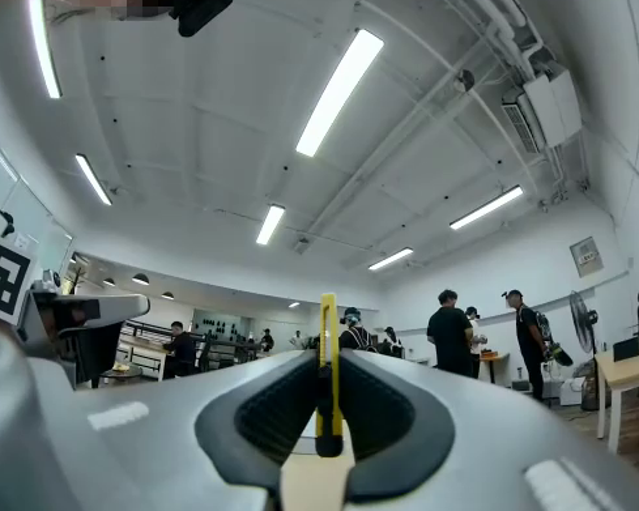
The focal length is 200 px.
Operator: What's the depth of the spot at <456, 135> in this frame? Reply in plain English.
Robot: It's 2.05 meters away.
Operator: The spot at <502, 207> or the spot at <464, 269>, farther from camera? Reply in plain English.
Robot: The spot at <464, 269> is further away.
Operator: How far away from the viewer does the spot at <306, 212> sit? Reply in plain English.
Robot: 4.02 meters or so.
